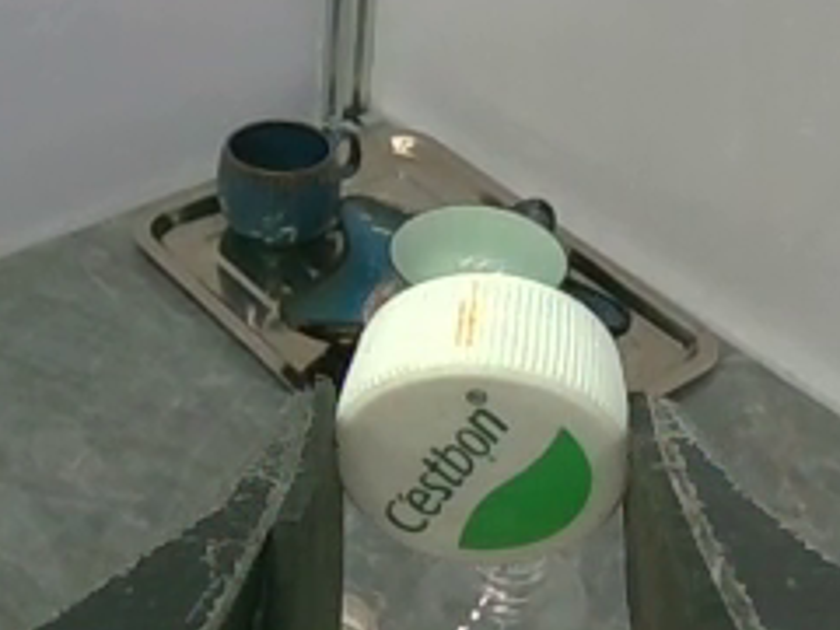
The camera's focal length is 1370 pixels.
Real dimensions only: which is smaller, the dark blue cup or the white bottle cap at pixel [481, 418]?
the white bottle cap

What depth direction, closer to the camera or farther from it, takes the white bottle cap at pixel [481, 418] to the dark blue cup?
farther

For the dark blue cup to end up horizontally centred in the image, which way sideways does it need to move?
right

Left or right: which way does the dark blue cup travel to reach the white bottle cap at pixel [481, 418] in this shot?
right

